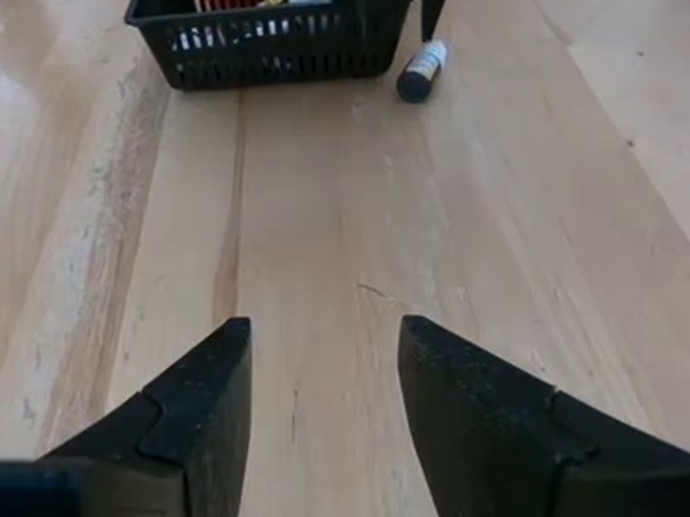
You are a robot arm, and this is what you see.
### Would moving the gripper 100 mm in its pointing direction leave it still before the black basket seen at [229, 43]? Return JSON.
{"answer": true}

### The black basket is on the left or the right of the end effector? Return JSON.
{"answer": "left"}

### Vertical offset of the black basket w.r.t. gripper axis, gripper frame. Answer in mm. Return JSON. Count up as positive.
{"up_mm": 41}

